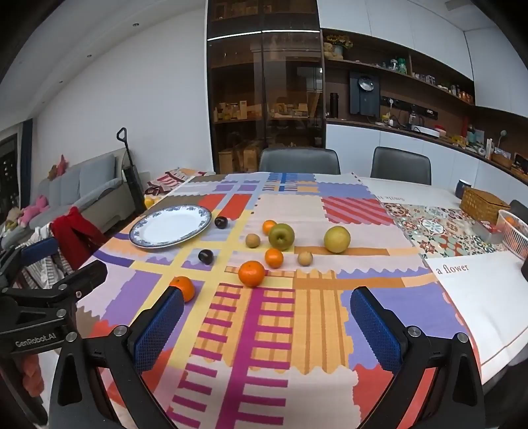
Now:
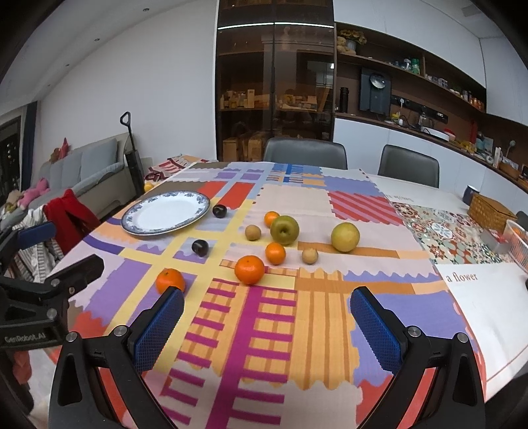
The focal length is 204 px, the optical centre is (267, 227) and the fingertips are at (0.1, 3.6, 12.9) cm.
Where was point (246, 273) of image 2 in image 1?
[249, 277]
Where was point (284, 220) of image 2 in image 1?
[280, 228]
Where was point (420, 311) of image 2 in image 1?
[410, 301]
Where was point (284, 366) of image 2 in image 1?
[286, 355]
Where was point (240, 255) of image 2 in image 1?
[242, 261]
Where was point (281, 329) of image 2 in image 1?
[282, 323]
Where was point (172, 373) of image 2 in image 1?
[187, 367]
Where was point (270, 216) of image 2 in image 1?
[268, 225]
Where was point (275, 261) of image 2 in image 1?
[274, 264]
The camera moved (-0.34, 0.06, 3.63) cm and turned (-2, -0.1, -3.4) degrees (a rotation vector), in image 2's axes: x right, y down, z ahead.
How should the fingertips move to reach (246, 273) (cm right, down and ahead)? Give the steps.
In image 1: (249, 277)
Lens distortion: small
Corrected for the turn = (249, 277) rotated by (2, 0.1, 3.4) degrees = (247, 268)
Shift in y = 268 - 273 = -5 px, too small to triangulate
Depth ~ 25.7 cm
Right of the camera ~ -2.6 cm
Down from the camera ~ 6.0 cm
Offset = (right, down, depth) - fingertips = (-2.6, 6.0, 25.7) - (0.1, 3.6, 12.9) = (-2.7, 2.4, 12.8) cm
Would the fingertips close on that exact spot? no
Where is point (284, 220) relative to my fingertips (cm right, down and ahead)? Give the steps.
In image 1: (280, 228)
Lens distortion: small
Corrected for the turn = (280, 228) rotated by (2, 0.1, 3.4) degrees = (280, 222)
Shift in x = 280 - 284 = -4 px, too small to triangulate
Depth ~ 33.3 cm
Right of the camera = (x - centre x) * depth / focal length = (284 - 267) * 33.3 / 204 = 2.8 cm
Down from the camera = (y - centre y) * depth / focal length = (220 - 227) * 33.3 / 204 = -1.1 cm
Offset = (right, down, depth) - fingertips = (2.8, -1.1, 33.3) - (0.1, 3.6, 12.9) = (2.7, -4.7, 20.4) cm
Would the fingertips close on that exact spot? no
